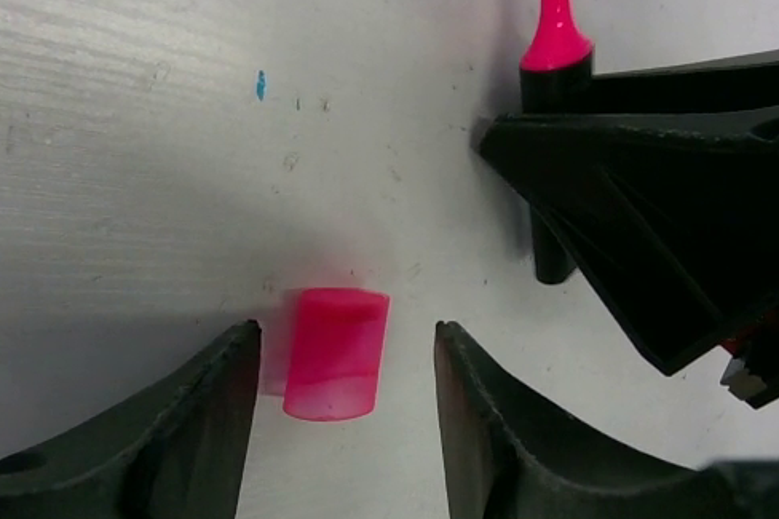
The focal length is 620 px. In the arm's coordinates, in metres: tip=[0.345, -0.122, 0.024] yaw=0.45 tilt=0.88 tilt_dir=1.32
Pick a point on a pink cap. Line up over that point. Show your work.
Pink cap: pixel (336, 353)
Spot straight below the gripper: (339, 323)
Gap right in the image ≈ -0.001 m
Gap up in the image ≈ -0.007 m
Image right, in the arm's axes = (cos(yaw), sin(yaw)) = (cos(0.45), sin(0.45)) = (0.900, 0.435)
Image up, in the arm's axes = (-sin(yaw), cos(yaw)) = (-0.435, 0.900)
Move = gap right * image right + gap up * image up = -0.001 * (0.900, 0.435) + (-0.007) * (-0.435, 0.900) = (0.002, -0.007) m
Goal = tip + move = (0.345, -0.122) + (0.002, -0.007) = (0.347, -0.129) m
Length of the move = sqrt(0.002^2 + (-0.007)^2) = 0.007 m
Lined up before moving (within 0.02 m)? 0.007 < 0.02, so yes
